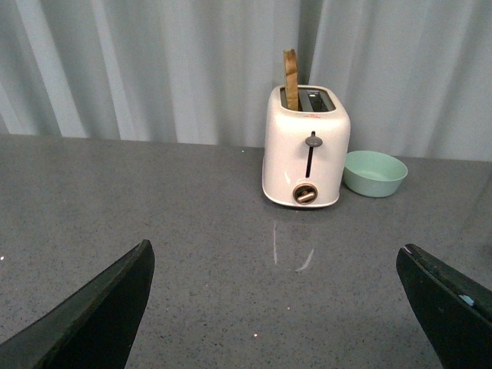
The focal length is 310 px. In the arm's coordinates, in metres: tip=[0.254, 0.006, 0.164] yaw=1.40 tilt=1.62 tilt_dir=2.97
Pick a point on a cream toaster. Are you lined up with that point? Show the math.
Cream toaster: at (306, 140)
Going straight down, the gripper lands: below the picture
Gap right in the picture ≈ 0.080 m
Gap up in the picture ≈ 0.343 m
Picture right, in the arm's axes = (cos(yaw), sin(yaw)) = (cos(1.40), sin(1.40)) = (0.170, 0.985)
Picture up, in the arm's axes = (-sin(yaw), cos(yaw)) = (-0.985, 0.170)
Move = gap right · picture right + gap up · picture up = 0.080 · (0.170, 0.985) + 0.343 · (-0.985, 0.170) = (-0.324, 0.137) m
Goal = tip + move = (0.254, 0.006) + (-0.324, 0.137) = (-0.070, 0.143) m
Length of the move = √((-0.324)² + 0.137²) = 0.352 m
Lined up (within 0.02 m)? 0.352 ≥ 0.02, so no
